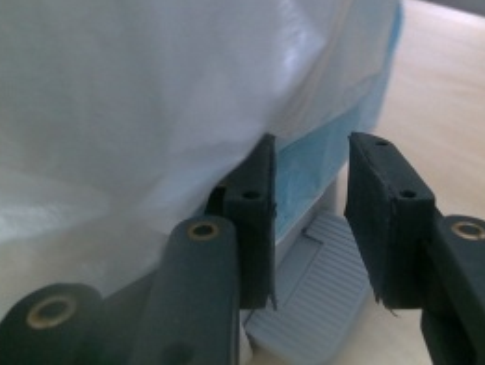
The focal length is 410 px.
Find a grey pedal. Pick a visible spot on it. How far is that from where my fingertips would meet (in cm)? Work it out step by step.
Where the fingertips would meet: pixel (308, 164), depth ≈ 11.2 cm
Grey pedal: pixel (305, 282), depth ≈ 21.1 cm
Ahead = object depth - fingertip depth = 21.1 - 11.2 = 9.9 cm
Right of the fingertips ≈ 0.7 cm
Down from the fingertips ≈ 6.7 cm
Straight-line distance = sqrt(ahead^2 + right^2 + down^2) = sqrt(9.9^2 + 0.7^2 + 6.7^2) = 12.0 cm
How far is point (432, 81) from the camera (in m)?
0.317
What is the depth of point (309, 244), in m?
0.225
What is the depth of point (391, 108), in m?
0.299
